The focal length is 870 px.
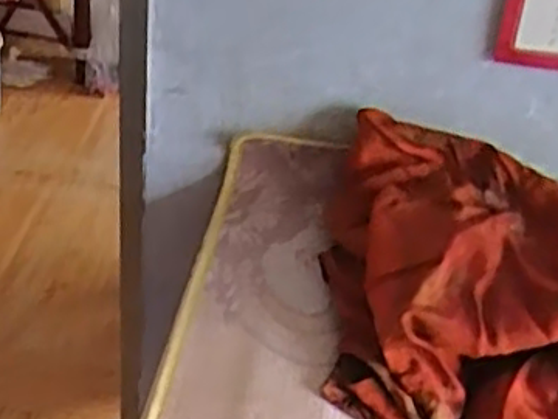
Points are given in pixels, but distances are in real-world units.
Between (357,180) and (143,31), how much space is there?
0.964 ft

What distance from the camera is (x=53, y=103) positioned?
2467 millimetres

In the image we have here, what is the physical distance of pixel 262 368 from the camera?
0.84 m

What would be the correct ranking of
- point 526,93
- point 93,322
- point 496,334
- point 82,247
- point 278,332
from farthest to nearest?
1. point 82,247
2. point 93,322
3. point 526,93
4. point 278,332
5. point 496,334

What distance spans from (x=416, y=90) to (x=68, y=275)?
1.19 metres

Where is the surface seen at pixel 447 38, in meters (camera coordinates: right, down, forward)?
(0.180, -0.185, 0.956)

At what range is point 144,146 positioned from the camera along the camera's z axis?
3.521 feet

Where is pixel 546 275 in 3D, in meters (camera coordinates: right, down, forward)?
(0.241, 0.059, 0.821)

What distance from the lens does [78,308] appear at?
1.85 meters

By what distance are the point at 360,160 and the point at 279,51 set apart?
150 mm

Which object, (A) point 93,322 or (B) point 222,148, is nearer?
(B) point 222,148

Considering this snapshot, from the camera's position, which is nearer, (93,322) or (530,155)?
(530,155)

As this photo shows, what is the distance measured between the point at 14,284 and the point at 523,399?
4.588ft

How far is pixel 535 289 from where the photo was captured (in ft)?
2.64

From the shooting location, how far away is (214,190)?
3.538 ft

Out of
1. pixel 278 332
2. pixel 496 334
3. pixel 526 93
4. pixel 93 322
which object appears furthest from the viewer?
pixel 93 322

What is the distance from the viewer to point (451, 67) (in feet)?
3.20

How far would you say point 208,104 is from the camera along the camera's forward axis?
1.02 m

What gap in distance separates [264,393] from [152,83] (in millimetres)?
399

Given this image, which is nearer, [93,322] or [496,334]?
[496,334]

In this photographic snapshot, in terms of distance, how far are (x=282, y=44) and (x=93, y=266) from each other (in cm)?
112.7

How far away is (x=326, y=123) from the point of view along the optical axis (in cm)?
100.9

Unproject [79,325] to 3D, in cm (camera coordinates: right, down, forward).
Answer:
(-41.4, 24.0, 179.6)
